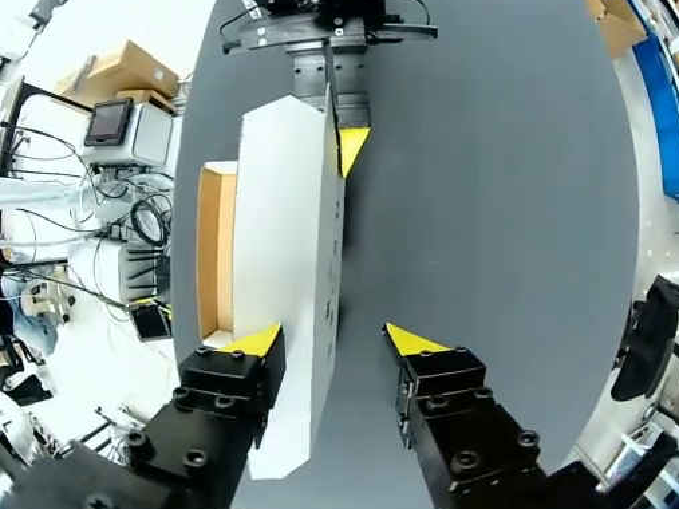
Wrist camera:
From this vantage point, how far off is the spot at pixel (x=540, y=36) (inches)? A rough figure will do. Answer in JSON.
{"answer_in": 10}
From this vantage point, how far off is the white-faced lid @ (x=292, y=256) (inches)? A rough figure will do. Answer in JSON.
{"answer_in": 5}
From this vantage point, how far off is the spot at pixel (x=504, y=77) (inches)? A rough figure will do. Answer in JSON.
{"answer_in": 10}
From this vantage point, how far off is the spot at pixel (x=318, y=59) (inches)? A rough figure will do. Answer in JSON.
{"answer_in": 6}
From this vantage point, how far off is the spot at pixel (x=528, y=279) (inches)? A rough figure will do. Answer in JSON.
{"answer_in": 11}
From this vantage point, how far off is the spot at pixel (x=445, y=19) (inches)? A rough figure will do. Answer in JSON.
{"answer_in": 10}
